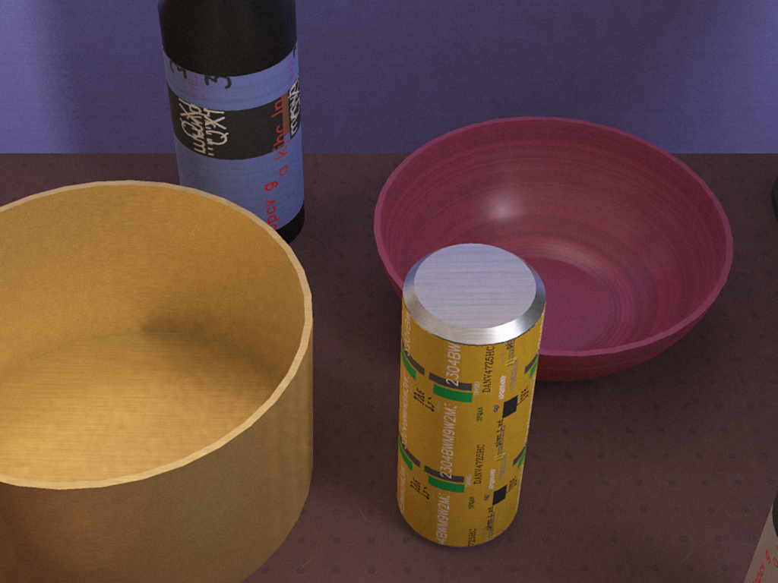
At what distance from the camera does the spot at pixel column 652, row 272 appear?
661 millimetres
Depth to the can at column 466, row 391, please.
485 millimetres
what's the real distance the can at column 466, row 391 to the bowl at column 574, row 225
228 millimetres
